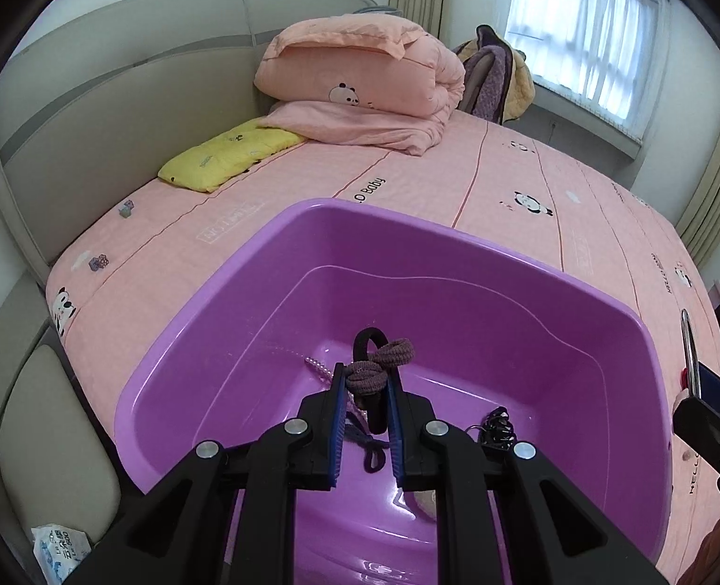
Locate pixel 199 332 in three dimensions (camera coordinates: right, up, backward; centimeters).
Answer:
(-9.7, -2.4, -15.4)

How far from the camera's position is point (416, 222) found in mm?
231

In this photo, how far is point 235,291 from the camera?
0.18 meters

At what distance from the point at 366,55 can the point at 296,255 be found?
2.352 ft

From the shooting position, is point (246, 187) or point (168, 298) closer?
point (168, 298)

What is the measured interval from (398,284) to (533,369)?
0.18 meters

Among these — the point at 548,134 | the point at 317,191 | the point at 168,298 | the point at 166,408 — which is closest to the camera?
the point at 166,408

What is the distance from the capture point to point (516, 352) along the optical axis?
10.38 inches

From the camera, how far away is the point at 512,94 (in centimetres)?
122.0

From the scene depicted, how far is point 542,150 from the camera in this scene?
3.401 ft

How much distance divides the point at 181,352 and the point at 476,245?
0.22 metres

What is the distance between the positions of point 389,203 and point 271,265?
0.43 metres

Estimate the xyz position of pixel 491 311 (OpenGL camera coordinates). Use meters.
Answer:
(0.122, -0.018, -0.250)

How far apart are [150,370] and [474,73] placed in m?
1.69

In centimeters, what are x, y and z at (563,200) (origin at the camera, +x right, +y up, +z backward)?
(64.2, 29.7, -71.2)

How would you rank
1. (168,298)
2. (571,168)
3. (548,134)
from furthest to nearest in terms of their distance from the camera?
1. (548,134)
2. (571,168)
3. (168,298)

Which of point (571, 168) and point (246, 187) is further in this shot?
point (571, 168)

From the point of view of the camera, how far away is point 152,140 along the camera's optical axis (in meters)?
0.56

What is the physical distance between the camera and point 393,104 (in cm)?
71.5

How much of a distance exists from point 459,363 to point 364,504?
7.33 inches

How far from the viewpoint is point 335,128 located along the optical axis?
754mm

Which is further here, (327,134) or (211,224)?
(327,134)

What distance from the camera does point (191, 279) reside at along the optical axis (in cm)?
41.0
